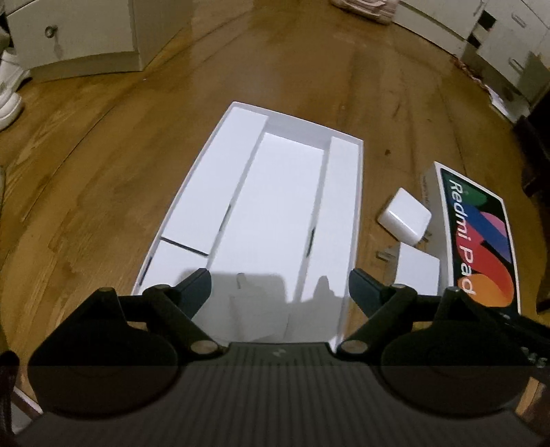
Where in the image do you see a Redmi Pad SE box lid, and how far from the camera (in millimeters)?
[481,240], 262 millimeters

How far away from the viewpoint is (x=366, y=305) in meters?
0.12

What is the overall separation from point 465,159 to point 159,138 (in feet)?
1.81

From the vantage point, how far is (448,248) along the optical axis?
0.24 m

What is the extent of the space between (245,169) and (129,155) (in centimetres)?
15.2

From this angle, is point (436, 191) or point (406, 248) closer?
point (406, 248)

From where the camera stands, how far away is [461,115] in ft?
1.72

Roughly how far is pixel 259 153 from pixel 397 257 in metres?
0.20

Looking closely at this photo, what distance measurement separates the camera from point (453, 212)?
0.27 metres

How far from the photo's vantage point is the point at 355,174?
27.8 cm

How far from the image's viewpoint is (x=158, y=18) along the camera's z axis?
1.116 ft

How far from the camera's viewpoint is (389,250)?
0.26 metres

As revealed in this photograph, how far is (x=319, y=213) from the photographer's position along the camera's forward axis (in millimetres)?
248

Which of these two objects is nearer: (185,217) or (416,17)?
(185,217)

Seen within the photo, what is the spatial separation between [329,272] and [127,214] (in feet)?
0.70

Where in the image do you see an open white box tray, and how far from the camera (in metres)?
(193, 192), 0.232 metres

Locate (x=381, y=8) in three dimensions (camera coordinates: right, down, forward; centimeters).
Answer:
(41.1, -81.7, 72.0)

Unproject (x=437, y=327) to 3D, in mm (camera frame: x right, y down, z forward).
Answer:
(48, 34, 61)

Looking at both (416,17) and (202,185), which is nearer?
(202,185)
